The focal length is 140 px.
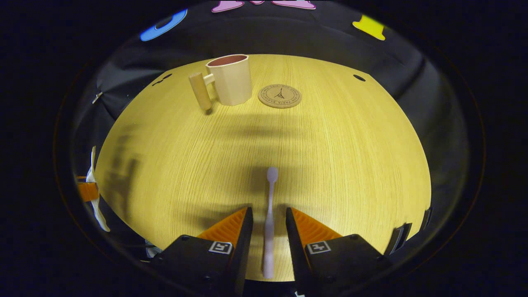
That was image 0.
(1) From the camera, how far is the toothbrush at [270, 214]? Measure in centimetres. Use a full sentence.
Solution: The toothbrush at [270, 214] has a depth from the camera of 14.2 centimetres.
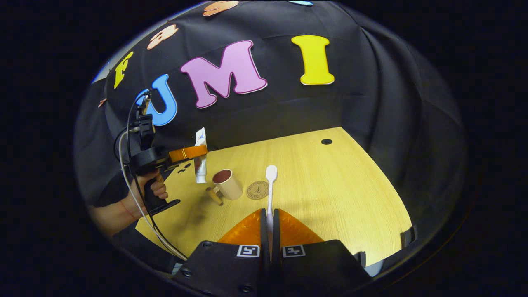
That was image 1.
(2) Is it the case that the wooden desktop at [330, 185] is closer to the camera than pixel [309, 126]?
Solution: Yes
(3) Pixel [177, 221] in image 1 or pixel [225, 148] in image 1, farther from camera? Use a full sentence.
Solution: Between pixel [177, 221] in image 1 and pixel [225, 148] in image 1, the more distant from the lens is pixel [225, 148] in image 1.
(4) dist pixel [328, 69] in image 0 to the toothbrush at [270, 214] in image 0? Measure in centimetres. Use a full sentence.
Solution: A string stretched from pixel [328, 69] in image 0 to the toothbrush at [270, 214] in image 0 would measure 52.2 centimetres.
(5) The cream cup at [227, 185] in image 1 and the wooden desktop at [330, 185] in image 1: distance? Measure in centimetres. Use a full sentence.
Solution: The real-world distance between the cream cup at [227, 185] in image 1 and the wooden desktop at [330, 185] in image 1 is approximately 32.5 centimetres.
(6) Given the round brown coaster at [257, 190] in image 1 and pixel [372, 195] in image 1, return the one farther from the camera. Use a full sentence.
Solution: Of the round brown coaster at [257, 190] in image 1 and pixel [372, 195] in image 1, the one farther from the camera is the round brown coaster at [257, 190] in image 1.
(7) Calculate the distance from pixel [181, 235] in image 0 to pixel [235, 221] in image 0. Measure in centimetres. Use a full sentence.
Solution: In the real scene, pixel [181, 235] in image 0 and pixel [235, 221] in image 0 are separated by 5.7 centimetres, point to point.
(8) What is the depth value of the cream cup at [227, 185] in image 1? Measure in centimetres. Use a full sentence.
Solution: The cream cup at [227, 185] in image 1 is at a depth of 39.7 centimetres.
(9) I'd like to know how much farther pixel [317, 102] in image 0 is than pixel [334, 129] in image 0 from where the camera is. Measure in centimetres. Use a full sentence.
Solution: Behind pixel [334, 129] in image 0, at a greater camera distance, sits pixel [317, 102] in image 0, by 3.6 centimetres.
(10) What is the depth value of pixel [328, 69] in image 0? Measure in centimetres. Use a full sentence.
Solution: In camera coordinates, pixel [328, 69] in image 0 has a depth of 34.5 centimetres.
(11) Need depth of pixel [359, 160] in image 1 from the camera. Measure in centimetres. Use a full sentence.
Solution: From the lens, pixel [359, 160] in image 1 is about 41.3 centimetres away.
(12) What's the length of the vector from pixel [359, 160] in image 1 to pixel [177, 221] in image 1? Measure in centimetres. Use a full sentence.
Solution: Pixel [177, 221] in image 1 lies at a distance from pixel [359, 160] in image 1 of about 76.4 centimetres.
